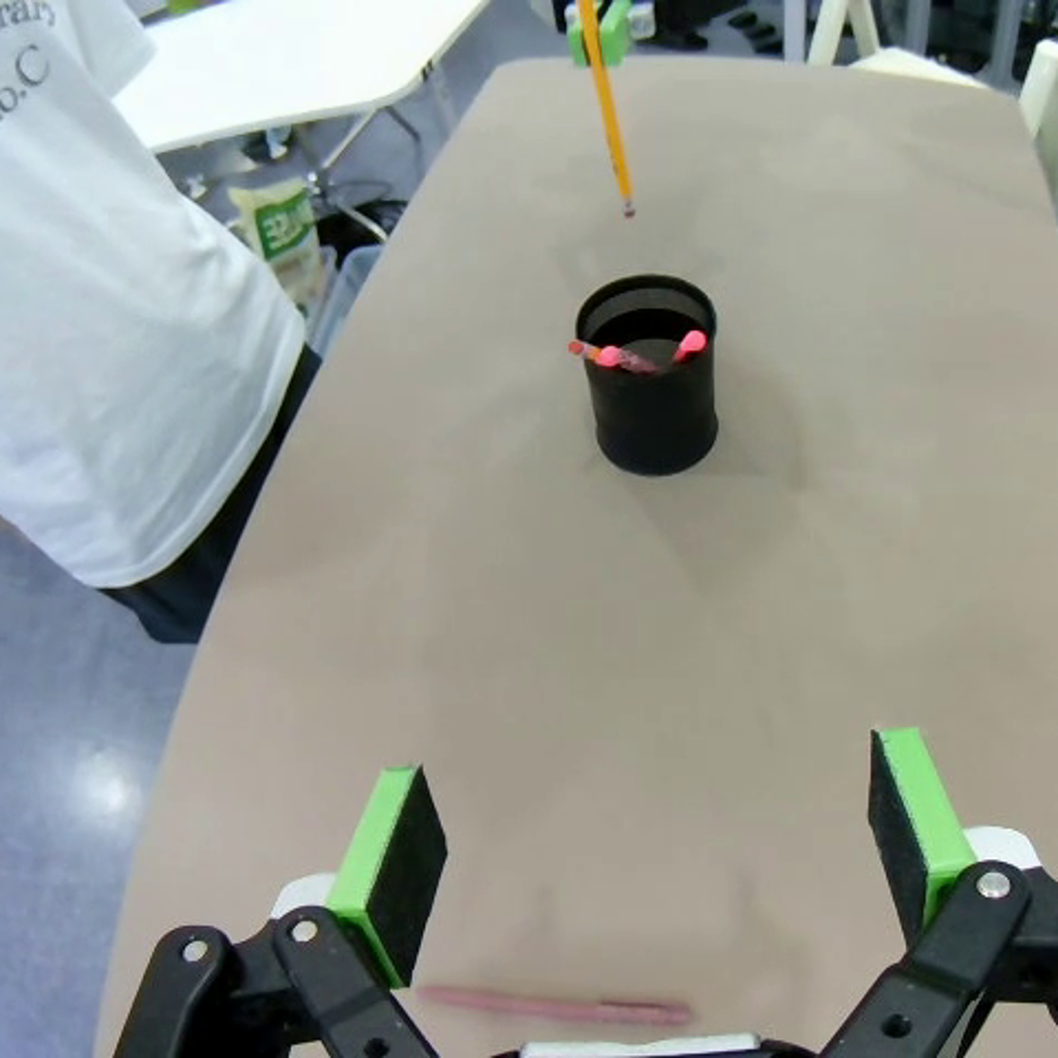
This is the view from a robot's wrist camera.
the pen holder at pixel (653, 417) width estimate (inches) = 3
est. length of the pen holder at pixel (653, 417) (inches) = 5
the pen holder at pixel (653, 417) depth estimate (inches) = 18
